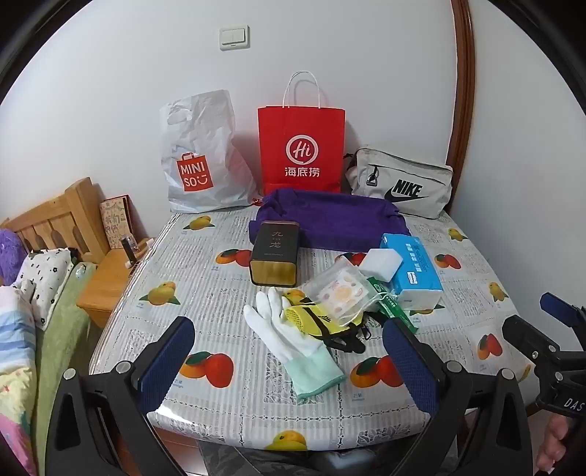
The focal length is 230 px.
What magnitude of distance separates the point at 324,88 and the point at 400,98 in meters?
0.27

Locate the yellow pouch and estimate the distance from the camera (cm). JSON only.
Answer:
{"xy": [315, 320], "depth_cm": 29.9}

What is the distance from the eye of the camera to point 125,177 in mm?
662

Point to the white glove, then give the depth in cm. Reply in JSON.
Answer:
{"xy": [289, 330], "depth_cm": 31.3}

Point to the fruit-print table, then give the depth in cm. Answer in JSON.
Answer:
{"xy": [227, 293], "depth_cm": 38.9}

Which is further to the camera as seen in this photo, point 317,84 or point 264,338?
point 317,84

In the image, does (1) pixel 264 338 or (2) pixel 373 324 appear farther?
(2) pixel 373 324

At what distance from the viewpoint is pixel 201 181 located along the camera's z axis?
515mm

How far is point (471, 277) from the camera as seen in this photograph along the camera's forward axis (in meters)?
0.41

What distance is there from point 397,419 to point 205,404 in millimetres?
255

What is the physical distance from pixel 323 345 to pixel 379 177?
0.51 meters

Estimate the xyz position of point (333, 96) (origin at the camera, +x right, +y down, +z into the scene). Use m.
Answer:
(0.135, -0.490, 0.561)

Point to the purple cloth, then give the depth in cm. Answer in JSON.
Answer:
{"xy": [330, 220], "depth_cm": 56.8}

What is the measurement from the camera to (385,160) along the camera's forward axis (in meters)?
0.58

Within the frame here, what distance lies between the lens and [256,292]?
1.291ft

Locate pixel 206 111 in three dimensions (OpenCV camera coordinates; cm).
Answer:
(-18.8, -32.2, 40.9)

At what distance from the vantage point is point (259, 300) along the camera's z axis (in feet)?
1.16

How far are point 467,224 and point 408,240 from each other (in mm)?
511

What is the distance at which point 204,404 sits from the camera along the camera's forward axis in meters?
0.23

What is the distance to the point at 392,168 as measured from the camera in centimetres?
57.3

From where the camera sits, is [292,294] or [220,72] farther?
[220,72]
